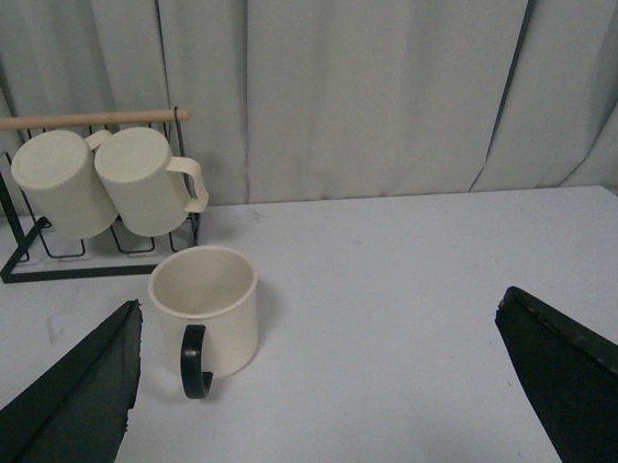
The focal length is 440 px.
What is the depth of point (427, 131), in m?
0.58
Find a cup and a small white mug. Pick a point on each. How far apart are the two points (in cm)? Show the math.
Cup: pixel (202, 288), depth ≈ 43.4 cm
Small white mug: pixel (53, 166), depth ≈ 40.8 cm
Gap in the image plane ≈ 18.1 cm
Depth gap = 43.4 - 40.8 = 2.6 cm
Straight-line distance = √(gap in the image plane² + depth gap²) = √(18.1² + 2.6²) = 18.3 cm
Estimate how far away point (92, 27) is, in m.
0.48
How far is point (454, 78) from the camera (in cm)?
53.6
